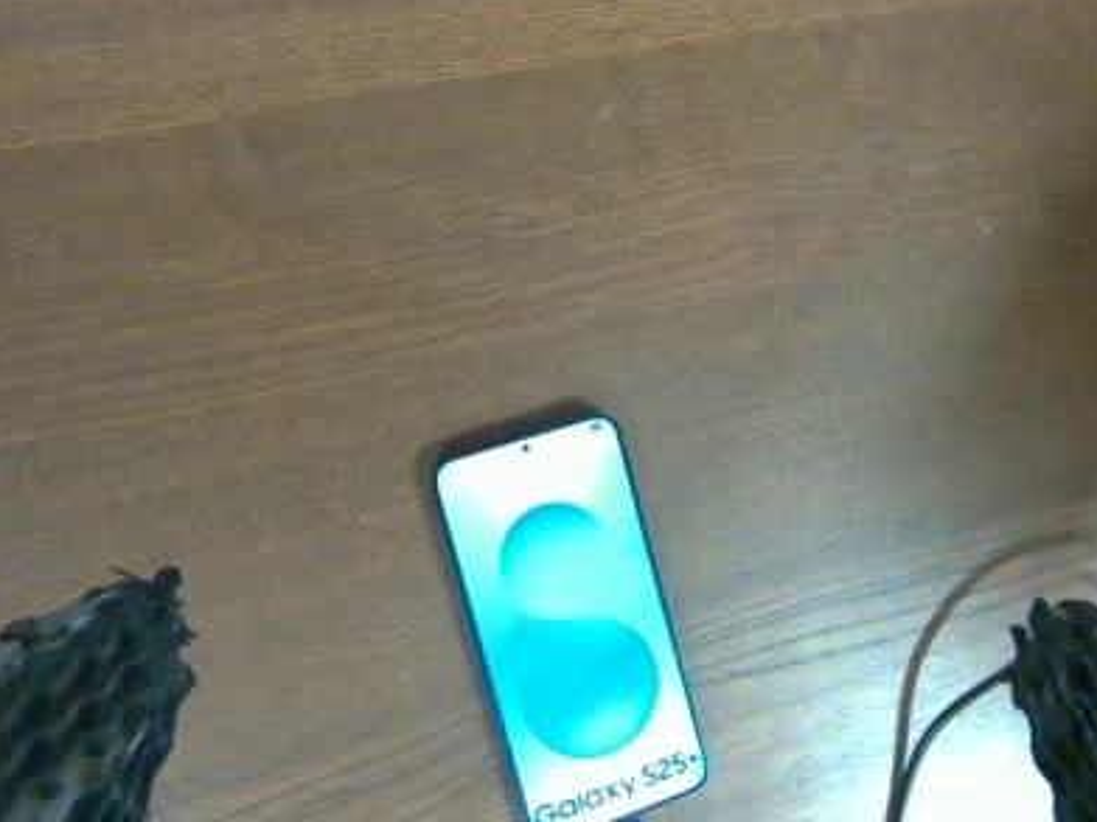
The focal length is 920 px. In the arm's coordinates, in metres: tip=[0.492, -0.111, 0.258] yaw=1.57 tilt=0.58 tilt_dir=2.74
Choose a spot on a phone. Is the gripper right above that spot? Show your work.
Phone: at (545, 528)
Where the gripper would land: (443, 450)
Gap right in the image ≈ 0.038 m
Gap up in the image ≈ -0.030 m
Image right, in the arm's axes = (cos(yaw), sin(yaw)) = (cos(1.57), sin(1.57)) = (0.001, 1.000)
Image up, in the arm's axes = (-sin(yaw), cos(yaw)) = (-1.000, 0.001)
Move = gap right × image right + gap up × image up = 0.038 × (0.001, 1.000) + (-0.030) × (-1.000, 0.001) = (0.030, 0.038) m
New position = tip + move = (0.492, -0.111) + (0.030, 0.038) = (0.522, -0.073) m
Length of the move = √(0.030² + 0.038²) = 0.048 m
Lined up (within 0.02 m)? 0.048 ≥ 0.02, so no
